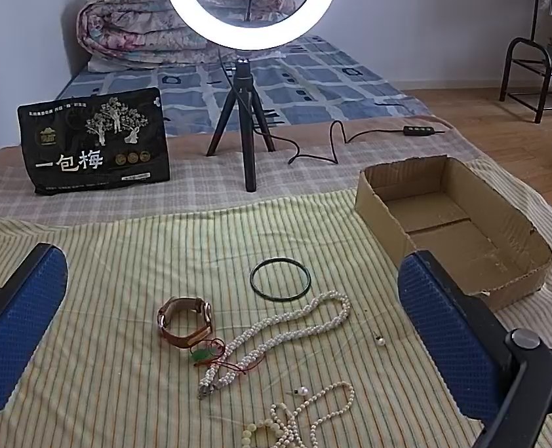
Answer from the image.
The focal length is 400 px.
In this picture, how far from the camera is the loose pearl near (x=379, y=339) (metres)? 0.395 m
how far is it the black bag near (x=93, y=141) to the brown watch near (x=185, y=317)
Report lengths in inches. 12.9 in
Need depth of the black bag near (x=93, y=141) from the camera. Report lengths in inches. 22.4 in
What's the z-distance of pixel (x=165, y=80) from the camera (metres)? 1.099 m
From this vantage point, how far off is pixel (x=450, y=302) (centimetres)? 8.9 cm
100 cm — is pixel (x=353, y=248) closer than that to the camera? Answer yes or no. yes
